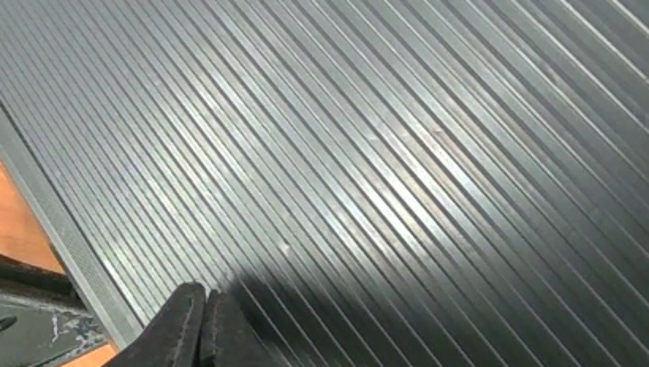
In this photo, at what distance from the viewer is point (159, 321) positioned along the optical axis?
11.4cm

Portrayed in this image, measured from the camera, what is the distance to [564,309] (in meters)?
0.117

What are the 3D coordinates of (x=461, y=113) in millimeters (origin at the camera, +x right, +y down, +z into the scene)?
(23, -12, 123)

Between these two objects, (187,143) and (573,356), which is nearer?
(573,356)

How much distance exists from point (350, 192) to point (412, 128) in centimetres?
1.7

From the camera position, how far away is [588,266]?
4.53 inches

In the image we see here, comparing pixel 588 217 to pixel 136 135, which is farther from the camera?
pixel 136 135

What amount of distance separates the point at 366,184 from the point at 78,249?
8.0 centimetres

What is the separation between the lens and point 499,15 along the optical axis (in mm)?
120

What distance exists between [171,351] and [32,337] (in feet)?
0.510

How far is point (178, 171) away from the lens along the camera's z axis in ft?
0.499

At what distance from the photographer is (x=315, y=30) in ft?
0.445

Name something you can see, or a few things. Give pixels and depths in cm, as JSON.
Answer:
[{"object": "ribbed lid", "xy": [519, 160], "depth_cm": 11.9}]

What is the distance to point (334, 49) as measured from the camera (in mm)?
134

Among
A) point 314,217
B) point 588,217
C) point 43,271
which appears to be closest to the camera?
point 588,217

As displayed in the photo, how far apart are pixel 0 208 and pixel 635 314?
0.305 metres

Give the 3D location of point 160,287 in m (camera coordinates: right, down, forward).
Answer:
(-0.039, 0.024, 0.155)

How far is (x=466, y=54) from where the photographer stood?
123 millimetres
